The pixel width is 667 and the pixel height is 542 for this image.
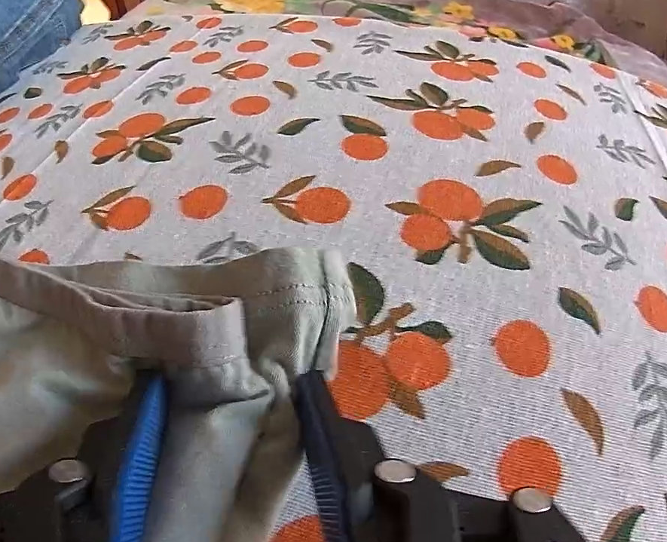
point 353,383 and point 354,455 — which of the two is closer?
point 354,455

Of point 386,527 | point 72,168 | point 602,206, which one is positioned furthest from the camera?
point 72,168

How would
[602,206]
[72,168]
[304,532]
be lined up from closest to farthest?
[304,532] → [602,206] → [72,168]

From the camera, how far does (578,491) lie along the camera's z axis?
4.39 inches

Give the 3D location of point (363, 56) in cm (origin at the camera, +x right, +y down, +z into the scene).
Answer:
(2.4, -13.2, 27.0)

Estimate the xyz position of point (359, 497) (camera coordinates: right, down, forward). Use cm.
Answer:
(0.6, 3.9, 7.5)

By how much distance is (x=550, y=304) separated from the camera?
15.3cm

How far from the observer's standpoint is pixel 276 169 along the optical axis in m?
0.198

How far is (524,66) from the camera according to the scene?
10.43 inches

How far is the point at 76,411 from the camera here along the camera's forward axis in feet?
0.375

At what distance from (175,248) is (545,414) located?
0.142 meters

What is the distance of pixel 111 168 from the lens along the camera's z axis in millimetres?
204

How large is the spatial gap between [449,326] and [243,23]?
11.10 inches

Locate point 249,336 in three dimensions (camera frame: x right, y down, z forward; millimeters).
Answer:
(-22, 17, 120)

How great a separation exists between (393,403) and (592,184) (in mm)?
145

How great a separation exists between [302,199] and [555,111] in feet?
0.523

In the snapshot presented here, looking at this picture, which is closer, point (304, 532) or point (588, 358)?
point (304, 532)

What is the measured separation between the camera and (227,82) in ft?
0.829

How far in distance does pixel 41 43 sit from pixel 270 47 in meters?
0.191

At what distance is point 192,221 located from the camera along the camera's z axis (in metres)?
0.178

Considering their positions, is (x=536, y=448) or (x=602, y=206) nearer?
(x=536, y=448)

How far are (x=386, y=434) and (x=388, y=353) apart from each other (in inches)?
1.02

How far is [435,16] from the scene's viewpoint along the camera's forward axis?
982mm
